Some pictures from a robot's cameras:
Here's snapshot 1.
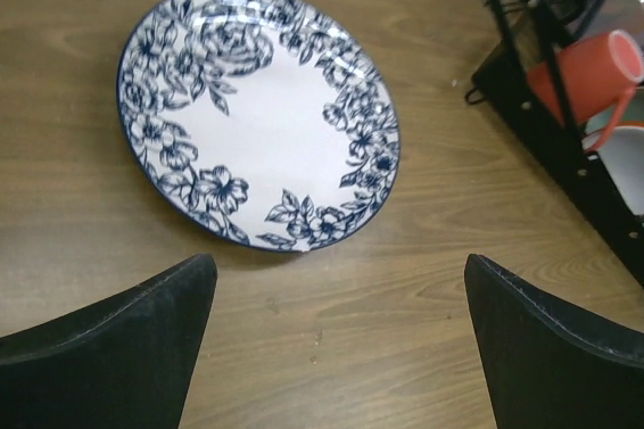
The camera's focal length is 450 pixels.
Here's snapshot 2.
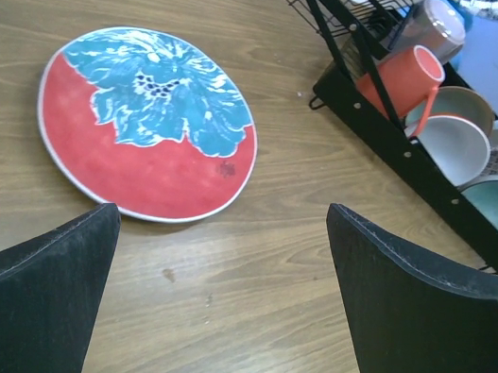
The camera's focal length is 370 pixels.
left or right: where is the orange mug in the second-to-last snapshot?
Right
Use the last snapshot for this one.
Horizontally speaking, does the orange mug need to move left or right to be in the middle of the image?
Left
